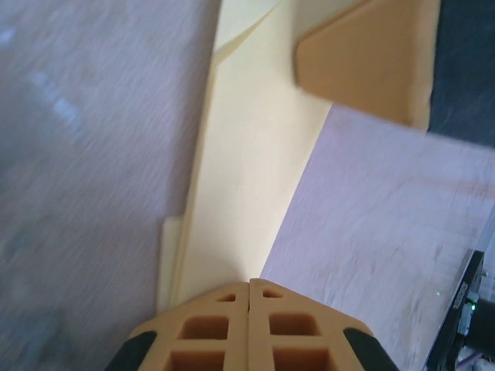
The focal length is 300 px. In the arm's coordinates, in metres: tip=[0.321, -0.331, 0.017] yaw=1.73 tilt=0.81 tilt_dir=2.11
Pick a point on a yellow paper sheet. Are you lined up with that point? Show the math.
Yellow paper sheet: pixel (255, 178)
Where the gripper would land, going straight down: (241, 290)
Gap right in the picture ~ 0.004 m
Gap up in the picture ~ 0.036 m
Picture right, in the arm's axes = (cos(yaw), sin(yaw)) = (cos(1.73), sin(1.73)) = (-0.159, 0.987)
Picture up, in the arm's axes = (-sin(yaw), cos(yaw)) = (-0.987, -0.159)
Move = gap right * picture right + gap up * picture up = 0.004 * (-0.159, 0.987) + 0.036 * (-0.987, -0.159) = (-0.036, -0.002) m
Goal = tip + move = (0.321, -0.331) + (-0.036, -0.002) = (0.285, -0.333) m
Length of the move = sqrt((-0.036)**2 + (-0.002)**2) = 0.036 m
Lined up (within 0.02 m)? 0.036 >= 0.02, so no
